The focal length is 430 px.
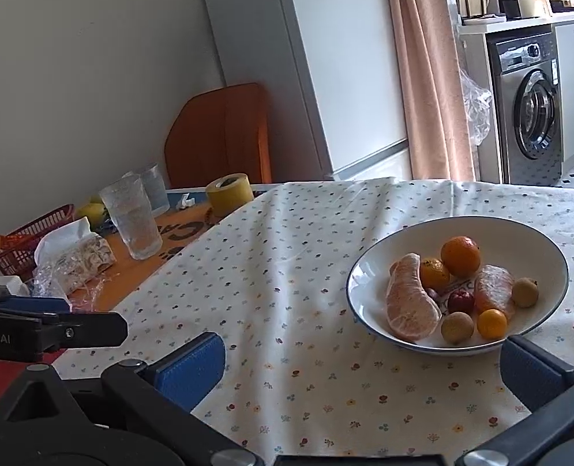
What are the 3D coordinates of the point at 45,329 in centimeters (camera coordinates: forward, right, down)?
(18.4, -12.0, 4.6)

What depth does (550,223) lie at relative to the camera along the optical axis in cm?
45.0

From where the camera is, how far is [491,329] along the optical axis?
0.314 meters

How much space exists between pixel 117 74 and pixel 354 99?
0.825m

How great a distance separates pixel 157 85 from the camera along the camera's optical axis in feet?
4.729

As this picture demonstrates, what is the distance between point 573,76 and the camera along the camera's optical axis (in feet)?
6.099

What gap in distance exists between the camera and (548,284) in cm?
33.0

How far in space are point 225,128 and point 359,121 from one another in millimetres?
436

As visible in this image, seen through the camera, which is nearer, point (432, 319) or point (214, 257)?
point (432, 319)

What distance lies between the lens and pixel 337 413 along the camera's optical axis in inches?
12.44

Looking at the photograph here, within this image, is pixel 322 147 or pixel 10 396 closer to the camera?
pixel 10 396

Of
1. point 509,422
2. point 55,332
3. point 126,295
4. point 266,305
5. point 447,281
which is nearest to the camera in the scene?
point 55,332

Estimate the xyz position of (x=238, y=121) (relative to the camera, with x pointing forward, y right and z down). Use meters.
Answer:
(1.337, -0.160, -0.351)

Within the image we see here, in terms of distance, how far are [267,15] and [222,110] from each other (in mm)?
366

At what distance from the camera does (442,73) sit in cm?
129.1

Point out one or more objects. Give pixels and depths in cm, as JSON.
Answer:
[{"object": "pink curtain", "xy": [417, 44], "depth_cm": 122.9}, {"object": "white fridge", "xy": [302, 44], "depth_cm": 109.3}, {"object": "cluttered counter", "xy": [518, 23], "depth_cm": 149.4}, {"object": "washing machine", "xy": [530, 107], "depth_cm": 167.6}]

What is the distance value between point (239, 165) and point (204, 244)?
726mm

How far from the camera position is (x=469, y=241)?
1.292 ft
